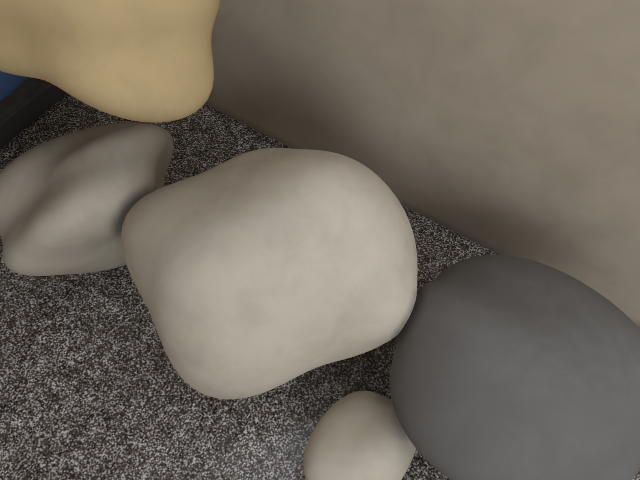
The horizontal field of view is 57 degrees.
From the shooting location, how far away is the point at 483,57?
203.1 centimetres

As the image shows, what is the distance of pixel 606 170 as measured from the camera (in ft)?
6.93

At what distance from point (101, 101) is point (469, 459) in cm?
148.8

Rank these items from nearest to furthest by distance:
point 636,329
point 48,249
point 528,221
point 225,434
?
point 636,329
point 48,249
point 225,434
point 528,221

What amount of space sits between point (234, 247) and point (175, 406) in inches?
34.38

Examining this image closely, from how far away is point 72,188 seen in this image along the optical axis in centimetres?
203.0

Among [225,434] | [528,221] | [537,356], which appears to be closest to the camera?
[537,356]

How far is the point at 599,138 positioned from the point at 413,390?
1.07 metres

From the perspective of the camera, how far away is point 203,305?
67.59 inches

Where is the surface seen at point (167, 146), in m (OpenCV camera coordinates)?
(-0.641, -0.393, 2.485)

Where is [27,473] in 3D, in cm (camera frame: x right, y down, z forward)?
(-103.4, 82.5, 209.1)

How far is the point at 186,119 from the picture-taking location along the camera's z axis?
9.883 ft

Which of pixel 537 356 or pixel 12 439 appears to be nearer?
pixel 537 356

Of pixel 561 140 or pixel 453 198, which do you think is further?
pixel 453 198

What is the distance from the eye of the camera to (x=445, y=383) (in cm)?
179.2

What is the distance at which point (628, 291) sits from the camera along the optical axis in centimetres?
250.5

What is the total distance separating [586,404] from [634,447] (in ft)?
0.73

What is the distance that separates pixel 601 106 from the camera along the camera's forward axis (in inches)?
76.38

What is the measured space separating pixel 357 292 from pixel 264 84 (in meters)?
1.34

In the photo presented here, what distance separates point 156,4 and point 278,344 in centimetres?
102.4

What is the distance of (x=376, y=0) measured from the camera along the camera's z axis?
6.832 feet

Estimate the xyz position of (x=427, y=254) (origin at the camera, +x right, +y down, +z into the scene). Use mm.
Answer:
(495, 67, 2726)

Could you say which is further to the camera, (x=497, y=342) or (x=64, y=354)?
(x=64, y=354)
